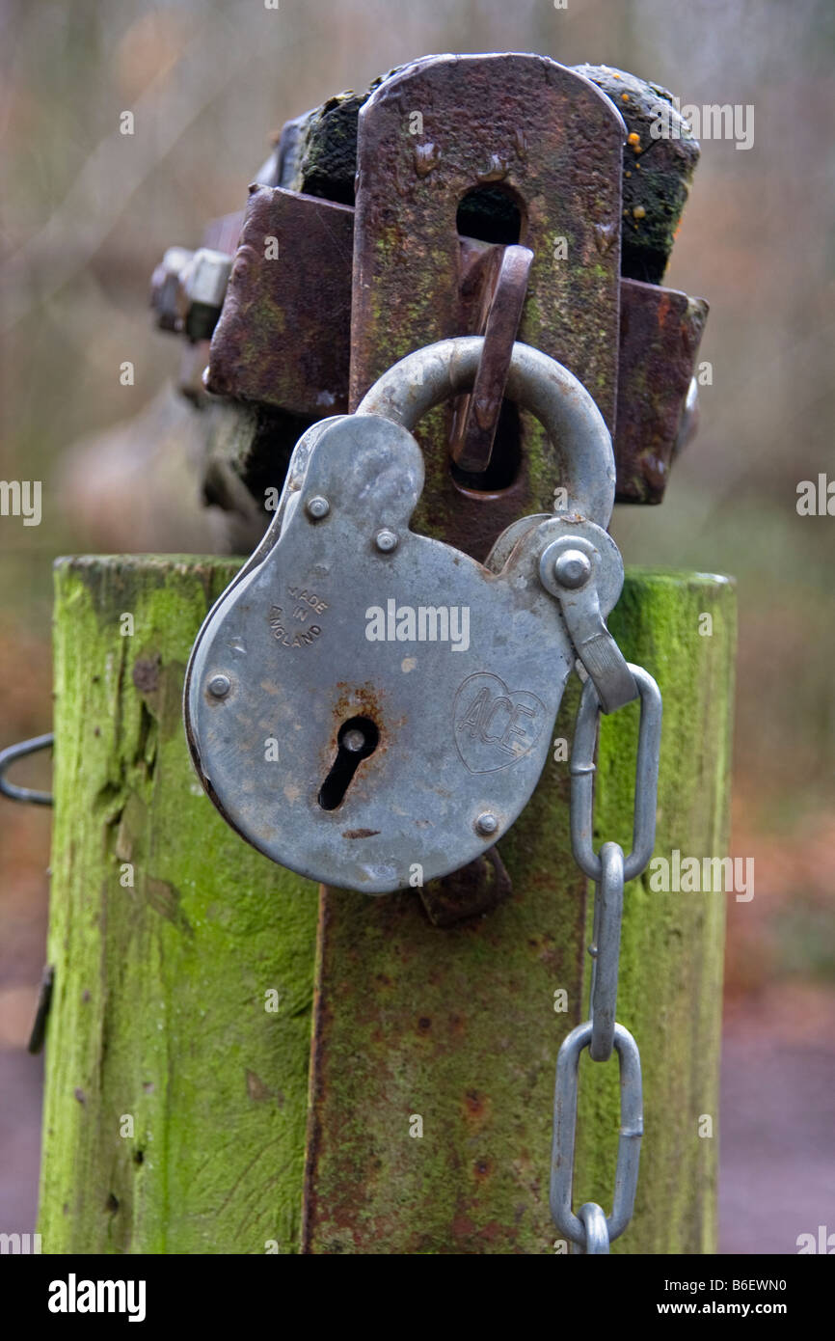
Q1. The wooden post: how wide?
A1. 6.5 inches

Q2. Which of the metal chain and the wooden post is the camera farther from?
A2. the wooden post

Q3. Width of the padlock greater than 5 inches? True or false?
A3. false

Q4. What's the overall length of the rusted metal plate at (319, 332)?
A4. 4.3 inches

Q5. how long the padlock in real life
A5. 4.6 inches

